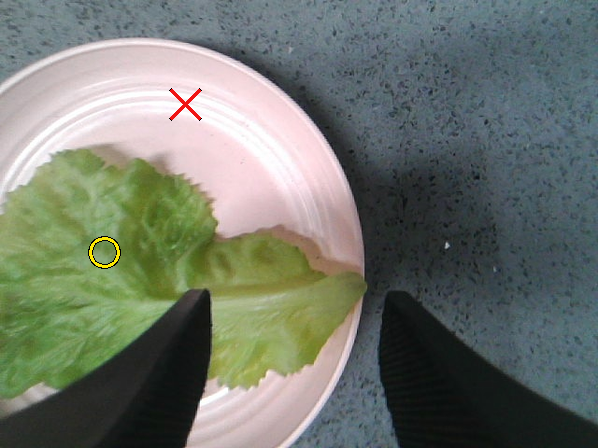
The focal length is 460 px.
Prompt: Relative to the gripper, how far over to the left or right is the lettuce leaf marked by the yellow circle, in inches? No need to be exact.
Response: left 3 in

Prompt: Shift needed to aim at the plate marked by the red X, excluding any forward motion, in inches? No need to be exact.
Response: left 2 in / up 2 in

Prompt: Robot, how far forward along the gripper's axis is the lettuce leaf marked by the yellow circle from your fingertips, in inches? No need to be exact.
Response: 3 in

